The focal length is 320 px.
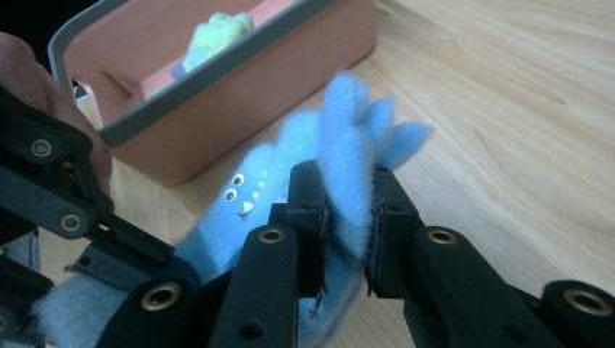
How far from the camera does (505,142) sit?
0.217 metres

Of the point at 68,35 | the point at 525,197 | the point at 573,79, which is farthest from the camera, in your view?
the point at 68,35

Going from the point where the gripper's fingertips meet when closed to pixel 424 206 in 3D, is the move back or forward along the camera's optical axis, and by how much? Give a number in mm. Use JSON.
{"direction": "forward", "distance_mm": 98}

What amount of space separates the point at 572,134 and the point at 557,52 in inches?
3.04

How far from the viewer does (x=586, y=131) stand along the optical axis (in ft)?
0.676

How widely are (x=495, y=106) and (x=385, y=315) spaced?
0.559ft

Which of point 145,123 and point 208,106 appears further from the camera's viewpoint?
point 208,106

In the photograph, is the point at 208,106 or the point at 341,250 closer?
the point at 341,250

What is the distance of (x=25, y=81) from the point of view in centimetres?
9.2

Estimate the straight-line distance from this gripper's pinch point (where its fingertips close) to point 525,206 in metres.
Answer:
0.150

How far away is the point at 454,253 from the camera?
2.54 inches

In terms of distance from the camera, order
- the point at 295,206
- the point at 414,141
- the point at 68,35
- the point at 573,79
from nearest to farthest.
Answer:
1. the point at 295,206
2. the point at 414,141
3. the point at 573,79
4. the point at 68,35

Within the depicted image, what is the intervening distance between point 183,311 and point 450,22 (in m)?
0.325

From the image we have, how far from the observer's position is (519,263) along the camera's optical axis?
179 mm

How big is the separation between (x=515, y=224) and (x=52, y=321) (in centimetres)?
22.4

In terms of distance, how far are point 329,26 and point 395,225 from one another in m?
0.211

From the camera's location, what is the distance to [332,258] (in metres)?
0.083

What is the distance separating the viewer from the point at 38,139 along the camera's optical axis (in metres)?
0.084

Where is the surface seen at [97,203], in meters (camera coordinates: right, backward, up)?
(-0.064, -0.096, -0.009)

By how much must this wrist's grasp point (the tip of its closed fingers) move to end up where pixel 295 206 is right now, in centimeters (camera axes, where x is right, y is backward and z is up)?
(-1.2, 3.7, -0.1)

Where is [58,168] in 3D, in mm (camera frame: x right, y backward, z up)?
(-71, -90, 1)

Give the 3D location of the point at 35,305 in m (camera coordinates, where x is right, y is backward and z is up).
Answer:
(-0.084, -0.097, -0.041)

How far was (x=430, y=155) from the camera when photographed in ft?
0.747

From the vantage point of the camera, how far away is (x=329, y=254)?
0.083m

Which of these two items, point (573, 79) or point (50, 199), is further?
point (573, 79)

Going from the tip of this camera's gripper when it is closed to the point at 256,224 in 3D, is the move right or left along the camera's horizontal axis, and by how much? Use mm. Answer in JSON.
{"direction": "left", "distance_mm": 25}

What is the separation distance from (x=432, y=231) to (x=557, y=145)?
19.4 centimetres
